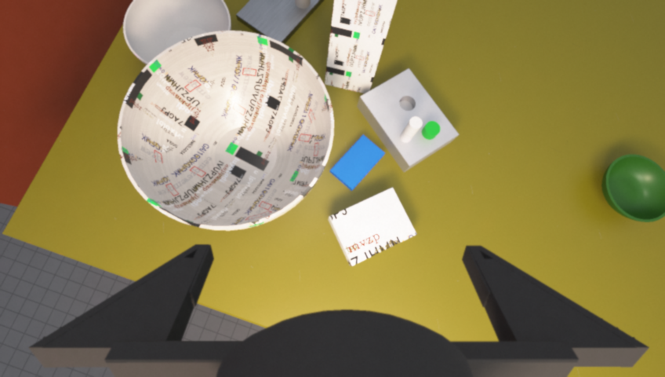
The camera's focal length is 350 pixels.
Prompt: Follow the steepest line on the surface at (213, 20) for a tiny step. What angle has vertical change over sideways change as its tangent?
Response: 44 deg.

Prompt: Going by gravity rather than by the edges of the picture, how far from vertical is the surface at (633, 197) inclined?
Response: 90 deg.

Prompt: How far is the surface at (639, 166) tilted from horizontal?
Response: 58 deg.

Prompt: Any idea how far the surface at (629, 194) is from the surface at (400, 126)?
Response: 295 mm.

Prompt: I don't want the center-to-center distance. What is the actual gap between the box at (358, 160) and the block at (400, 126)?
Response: 8 mm.

